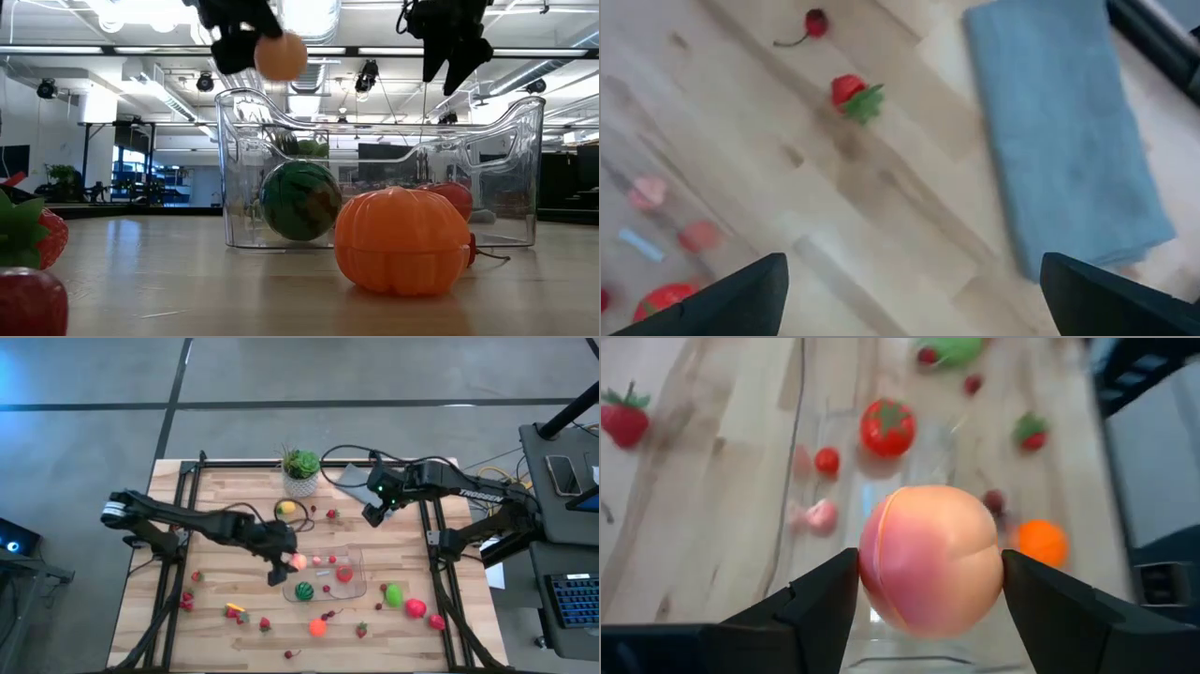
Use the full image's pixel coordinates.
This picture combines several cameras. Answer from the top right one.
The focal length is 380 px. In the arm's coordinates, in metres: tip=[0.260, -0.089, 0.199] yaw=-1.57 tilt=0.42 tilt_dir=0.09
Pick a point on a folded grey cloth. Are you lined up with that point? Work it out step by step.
Folded grey cloth: at (1058, 126)
Spot straight below the gripper: (912, 240)
Error right in the picture ~ 0.123 m
Error up in the picture ~ 0.098 m
Picture right, in the arm's axes = (cos(yaw), sin(yaw)) = (cos(-1.57), sin(-1.57)) = (0.001, -1.000)
Picture up, in the arm's axes = (-sin(yaw), cos(yaw)) = (1.000, 0.001)
Move = error right * picture right + error up * picture up = 0.123 * (0.001, -1.000) + 0.098 * (1.000, 0.001) = (0.098, -0.123) m
Goal = tip + move = (0.260, -0.089) + (0.098, -0.123) = (0.358, -0.212) m
Length of the move = sqrt(0.098**2 + (-0.123)**2) = 0.157 m
Lined up (within 0.02 m)? 0.157 >= 0.02, so no
